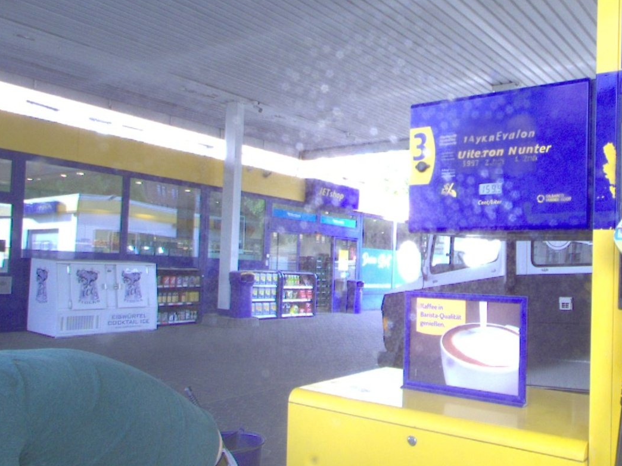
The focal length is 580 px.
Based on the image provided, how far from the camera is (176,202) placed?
17435 millimetres

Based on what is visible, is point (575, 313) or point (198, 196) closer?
point (575, 313)

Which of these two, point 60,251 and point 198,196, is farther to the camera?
point 198,196

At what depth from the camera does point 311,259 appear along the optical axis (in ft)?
63.6

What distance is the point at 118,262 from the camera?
10.9 meters

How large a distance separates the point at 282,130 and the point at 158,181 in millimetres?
3921

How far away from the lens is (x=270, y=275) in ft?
46.5

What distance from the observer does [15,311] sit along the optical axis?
1054 cm

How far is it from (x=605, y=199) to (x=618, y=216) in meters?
0.04

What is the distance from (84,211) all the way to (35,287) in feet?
20.0

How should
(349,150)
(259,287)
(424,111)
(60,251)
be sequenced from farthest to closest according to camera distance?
(349,150) > (259,287) > (60,251) > (424,111)

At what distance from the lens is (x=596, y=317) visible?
4.82m

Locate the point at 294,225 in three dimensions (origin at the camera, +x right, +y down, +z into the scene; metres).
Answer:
(-0.40, -0.17, 15.41)

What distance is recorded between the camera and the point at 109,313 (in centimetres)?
1065

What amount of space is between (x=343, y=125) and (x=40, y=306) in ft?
24.7

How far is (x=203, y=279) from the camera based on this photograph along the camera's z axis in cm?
1264

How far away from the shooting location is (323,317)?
15.1 meters

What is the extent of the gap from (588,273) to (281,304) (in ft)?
43.1

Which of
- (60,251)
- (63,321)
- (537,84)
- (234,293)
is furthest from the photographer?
(234,293)

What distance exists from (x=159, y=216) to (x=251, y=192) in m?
4.57

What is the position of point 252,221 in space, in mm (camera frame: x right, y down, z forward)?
(-1976, -397, 21135)

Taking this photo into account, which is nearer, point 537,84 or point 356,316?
point 537,84

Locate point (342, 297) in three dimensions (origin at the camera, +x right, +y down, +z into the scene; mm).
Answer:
(939, 1817, 16960)
